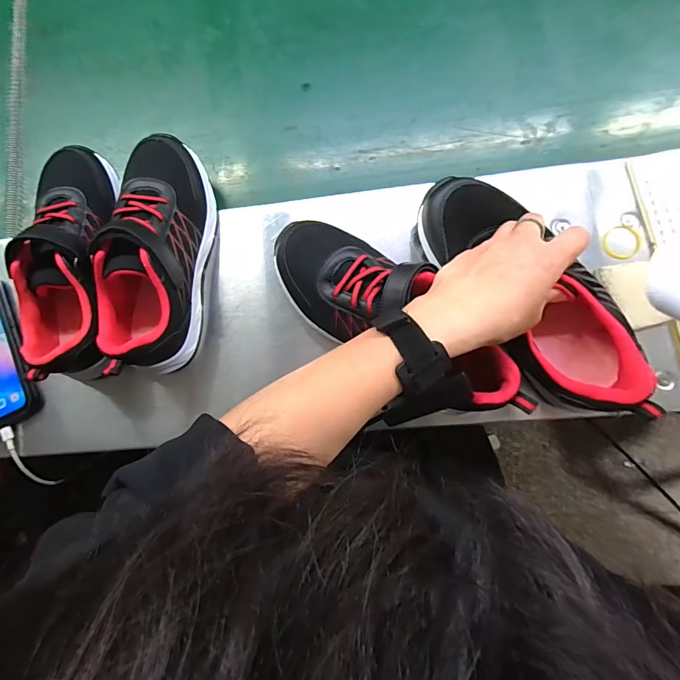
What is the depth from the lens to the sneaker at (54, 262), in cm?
40.2
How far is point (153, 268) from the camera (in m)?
0.342
